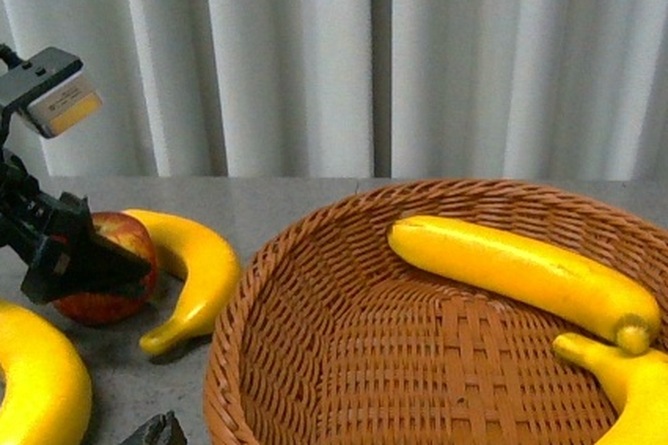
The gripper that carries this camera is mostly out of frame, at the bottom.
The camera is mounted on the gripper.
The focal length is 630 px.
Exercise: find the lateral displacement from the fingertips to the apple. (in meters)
The lateral shift required before the jaws line up with the apple is 0.179 meters left.
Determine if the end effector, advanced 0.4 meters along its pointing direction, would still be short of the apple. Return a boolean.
False
